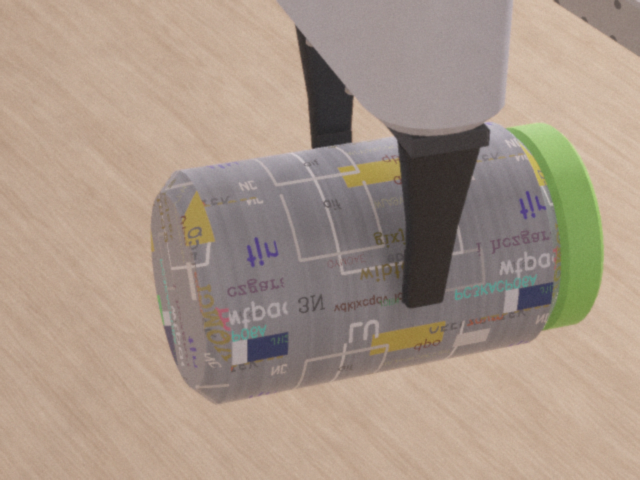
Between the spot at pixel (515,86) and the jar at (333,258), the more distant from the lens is the spot at pixel (515,86).
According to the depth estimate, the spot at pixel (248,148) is 228.9 cm from the camera.
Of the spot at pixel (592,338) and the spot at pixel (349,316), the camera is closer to the spot at pixel (349,316).
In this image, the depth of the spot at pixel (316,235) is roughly 53.0 cm.
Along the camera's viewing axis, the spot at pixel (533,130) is 57.7 cm out.
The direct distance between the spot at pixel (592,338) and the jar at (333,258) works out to 152.6 cm.
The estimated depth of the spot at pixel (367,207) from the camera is 53.7 cm.
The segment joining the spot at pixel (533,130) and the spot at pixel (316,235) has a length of 9.1 cm.
